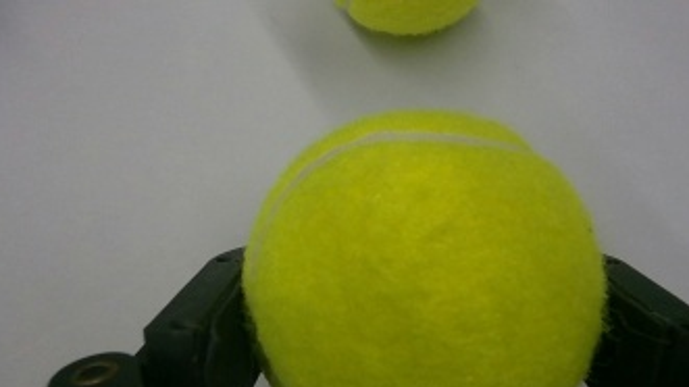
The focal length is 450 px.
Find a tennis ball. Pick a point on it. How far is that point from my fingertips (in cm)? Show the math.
Where the fingertips would meet: at (409, 275), depth ≈ 11.2 cm
Tennis ball: at (425, 271), depth ≈ 6.2 cm
Ahead = object depth - fingertip depth = 6.2 - 11.2 = -5.0 cm
Right of the fingertips ≈ -0.2 cm
Down from the fingertips ≈ -0.3 cm
Distance = √(ahead² + right² + down²) = √((-5.0)² + (-0.2)² + (-0.3)²) = 5.0 cm
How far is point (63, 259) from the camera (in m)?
0.14
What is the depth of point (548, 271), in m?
0.07
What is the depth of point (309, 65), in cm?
16.2
